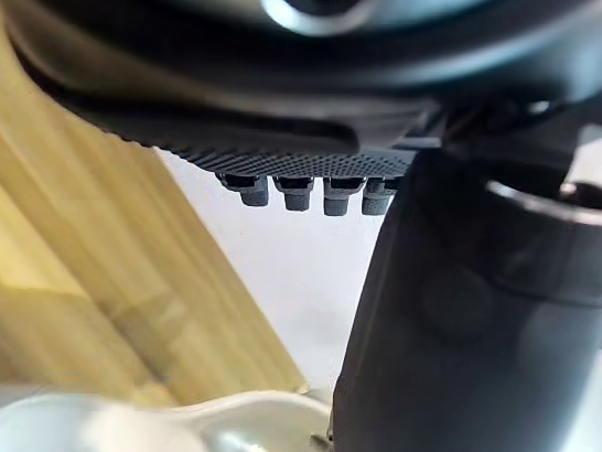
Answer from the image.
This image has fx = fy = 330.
In camera coordinates, point (524, 420) has a depth of 0.05m.
From the viewpoint of this photo, point (44, 129) is 0.15m away.
Seen from the camera, point (296, 396) lies further off than point (128, 300) by about 0.04m.
From the look of it, point (215, 312) is 0.20m from the camera.
The Euclidean distance from point (51, 180) to point (296, 396) measures 0.18m.
